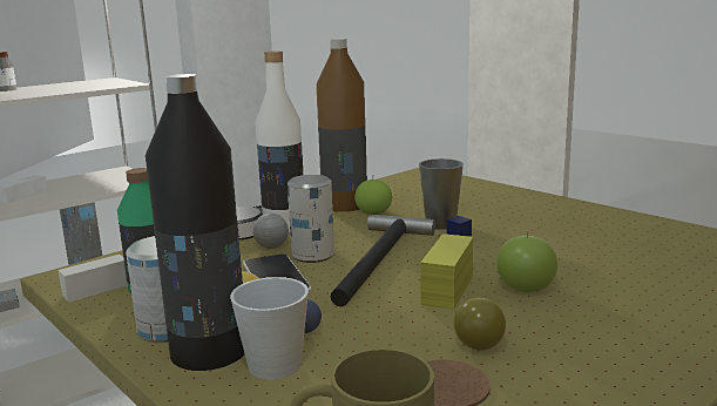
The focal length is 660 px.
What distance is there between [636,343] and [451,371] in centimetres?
21.9

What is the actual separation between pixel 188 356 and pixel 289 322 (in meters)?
0.13

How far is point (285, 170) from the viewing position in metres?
1.10

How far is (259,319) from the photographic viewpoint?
26.08 inches

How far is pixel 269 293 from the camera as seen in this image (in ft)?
2.41

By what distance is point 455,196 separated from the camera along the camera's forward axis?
1107 mm

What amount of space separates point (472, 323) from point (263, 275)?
340mm

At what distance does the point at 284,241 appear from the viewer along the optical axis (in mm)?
1050

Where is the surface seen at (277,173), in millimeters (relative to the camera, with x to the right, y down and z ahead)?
(-135, -50, 1101)

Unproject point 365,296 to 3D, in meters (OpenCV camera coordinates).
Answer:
(0.009, 0.124, 0.881)

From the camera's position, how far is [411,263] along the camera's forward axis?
0.98 meters

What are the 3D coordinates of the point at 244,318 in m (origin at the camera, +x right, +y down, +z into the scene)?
(-0.115, 0.117, 0.670)

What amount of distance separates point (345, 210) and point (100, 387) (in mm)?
1151

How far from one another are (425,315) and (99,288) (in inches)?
17.69

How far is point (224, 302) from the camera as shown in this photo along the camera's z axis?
703 millimetres

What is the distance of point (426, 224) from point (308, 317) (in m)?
0.37

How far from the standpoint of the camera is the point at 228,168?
68.1cm

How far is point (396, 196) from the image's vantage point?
4.310 ft

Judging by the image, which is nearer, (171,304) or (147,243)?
(171,304)
